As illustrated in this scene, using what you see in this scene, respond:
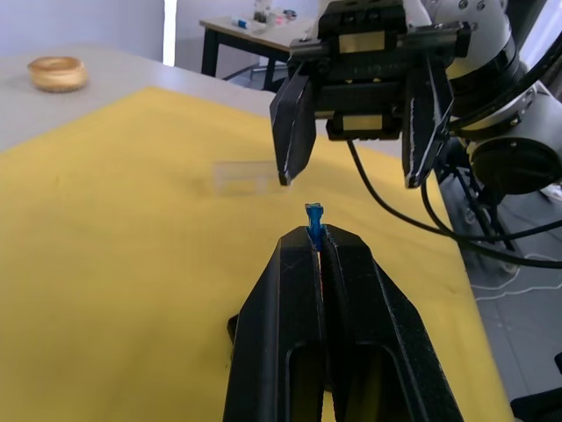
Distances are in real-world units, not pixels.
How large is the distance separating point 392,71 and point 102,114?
429 mm

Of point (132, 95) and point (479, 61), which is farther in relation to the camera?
point (132, 95)

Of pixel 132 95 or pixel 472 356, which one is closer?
pixel 472 356

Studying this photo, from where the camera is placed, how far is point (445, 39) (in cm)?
14.8

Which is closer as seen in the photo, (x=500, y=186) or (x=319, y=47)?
(x=319, y=47)

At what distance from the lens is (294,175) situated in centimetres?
13.9

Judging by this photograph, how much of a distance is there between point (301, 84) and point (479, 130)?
0.587ft

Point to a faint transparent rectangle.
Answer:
(245,178)

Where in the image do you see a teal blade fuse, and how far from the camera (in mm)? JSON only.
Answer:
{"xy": [313, 216], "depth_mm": 99}

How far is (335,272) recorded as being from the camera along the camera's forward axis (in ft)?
0.236

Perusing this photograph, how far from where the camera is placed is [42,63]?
52.1 centimetres

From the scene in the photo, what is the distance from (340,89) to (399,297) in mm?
123

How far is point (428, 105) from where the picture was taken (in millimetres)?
131

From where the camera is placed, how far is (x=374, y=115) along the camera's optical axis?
0.170 meters

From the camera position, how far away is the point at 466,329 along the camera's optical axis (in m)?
0.302

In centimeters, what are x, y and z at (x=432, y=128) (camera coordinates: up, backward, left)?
(2.9, -12.2, -5.3)

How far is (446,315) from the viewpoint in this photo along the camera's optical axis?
1.016 ft

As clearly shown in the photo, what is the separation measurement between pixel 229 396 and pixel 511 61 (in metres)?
0.272

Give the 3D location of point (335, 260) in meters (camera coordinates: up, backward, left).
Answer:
(-0.011, -0.074, -0.011)
